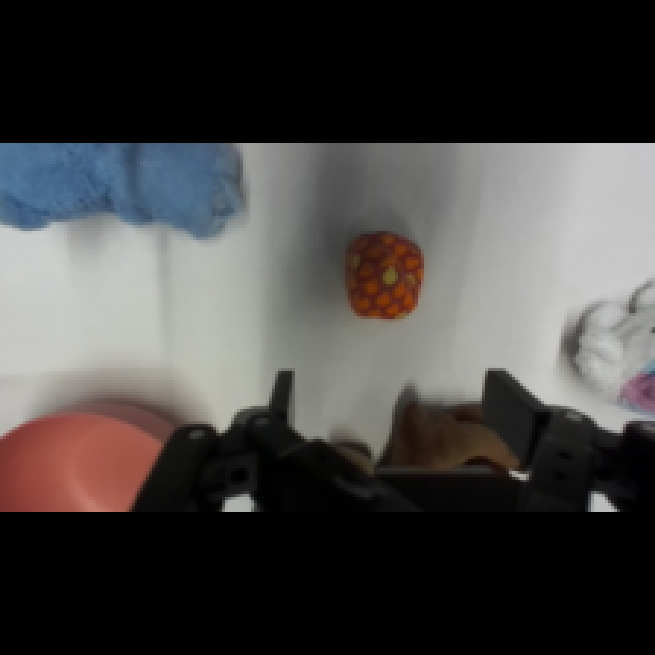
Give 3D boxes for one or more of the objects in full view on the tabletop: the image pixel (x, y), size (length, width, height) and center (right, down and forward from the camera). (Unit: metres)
- orange patterned ball: [384, 270], [0.062, 0.058, 0.058], [0.044, -0.040, 0.274] m

